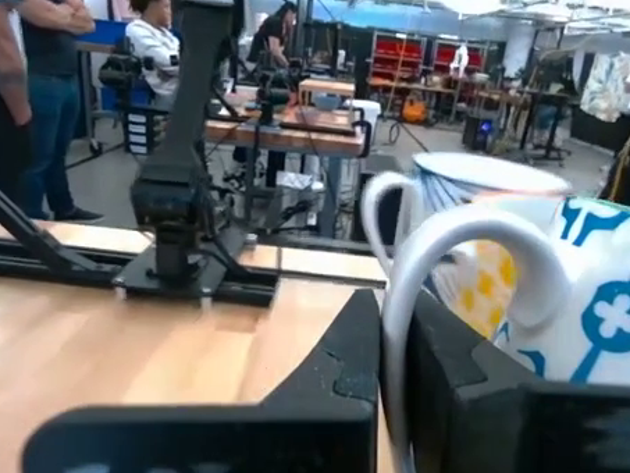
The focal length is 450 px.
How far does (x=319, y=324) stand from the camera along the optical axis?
28.8 centimetres

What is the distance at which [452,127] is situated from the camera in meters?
5.46

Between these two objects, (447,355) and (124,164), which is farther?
(124,164)

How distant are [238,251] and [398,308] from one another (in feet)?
2.08

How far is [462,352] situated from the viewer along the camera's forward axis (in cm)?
7.1

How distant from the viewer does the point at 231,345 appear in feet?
1.65

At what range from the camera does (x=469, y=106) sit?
5378 mm

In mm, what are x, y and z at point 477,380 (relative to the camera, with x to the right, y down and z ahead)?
(23, 21, 63)

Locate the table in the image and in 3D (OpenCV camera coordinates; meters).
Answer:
[82, 365], at (-0.229, 0.127, 0.450)

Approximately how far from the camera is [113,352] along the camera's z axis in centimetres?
47.2

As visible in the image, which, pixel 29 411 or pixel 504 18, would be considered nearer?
pixel 29 411

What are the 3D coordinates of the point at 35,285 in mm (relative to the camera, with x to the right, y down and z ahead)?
(-355, 63, 582)

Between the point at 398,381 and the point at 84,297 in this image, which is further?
the point at 84,297

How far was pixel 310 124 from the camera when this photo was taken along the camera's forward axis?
2.12 meters

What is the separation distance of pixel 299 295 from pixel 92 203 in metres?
3.11

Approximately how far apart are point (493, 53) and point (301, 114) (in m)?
3.94

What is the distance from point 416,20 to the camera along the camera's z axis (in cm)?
507.8

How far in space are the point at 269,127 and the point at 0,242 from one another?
58.47 inches
